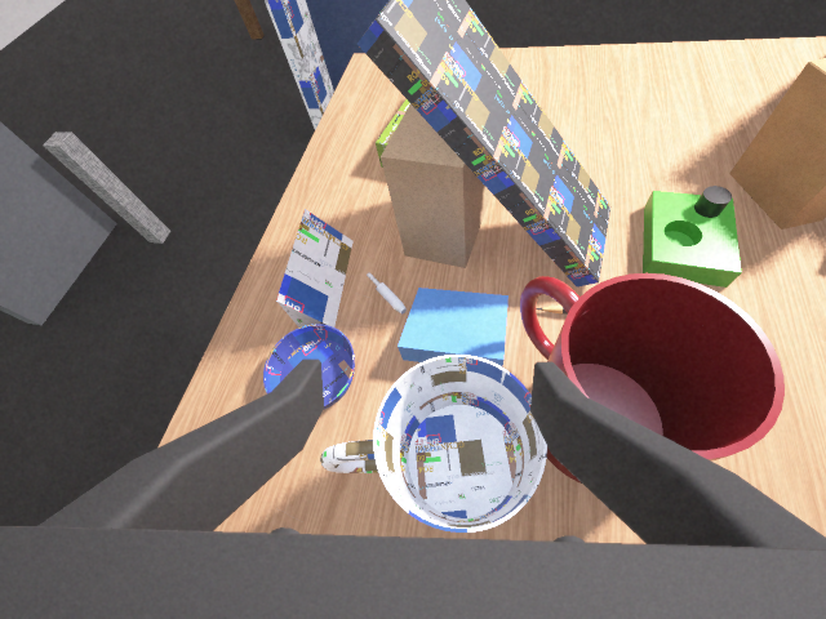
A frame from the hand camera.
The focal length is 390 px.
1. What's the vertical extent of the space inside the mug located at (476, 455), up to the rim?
7 cm
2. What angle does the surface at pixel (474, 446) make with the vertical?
90°
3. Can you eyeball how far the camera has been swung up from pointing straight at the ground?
31°
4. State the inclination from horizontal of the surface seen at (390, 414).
87°
